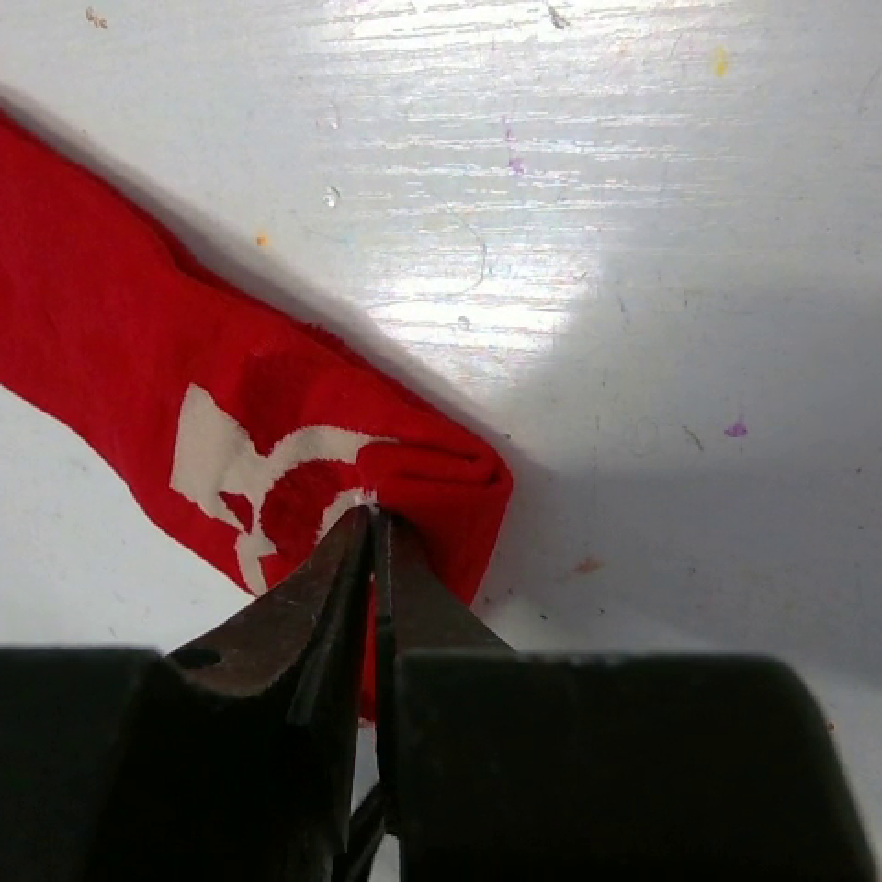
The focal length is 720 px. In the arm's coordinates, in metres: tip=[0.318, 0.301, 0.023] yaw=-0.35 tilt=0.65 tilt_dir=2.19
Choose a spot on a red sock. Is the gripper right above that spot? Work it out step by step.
Red sock: pixel (57, 304)
Spot straight below the gripper: (408, 496)
Offset right in the picture: about -0.096 m
Offset up in the picture: about 0.030 m
Picture right, in the arm's axes = (cos(yaw), sin(yaw)) = (cos(-0.35), sin(-0.35)) = (0.939, -0.343)
Picture up, in the arm's axes = (-sin(yaw), cos(yaw)) = (0.343, 0.939)
Move = offset right * picture right + offset up * picture up = -0.096 * (0.939, -0.343) + 0.030 * (0.343, 0.939) = (-0.080, 0.061) m
Target = tip + move = (0.318, 0.301) + (-0.080, 0.061) = (0.238, 0.362) m
Length of the move = sqrt((-0.080)^2 + 0.061^2) = 0.101 m
Lined up (within 0.02 m)? 0.101 >= 0.02, so no
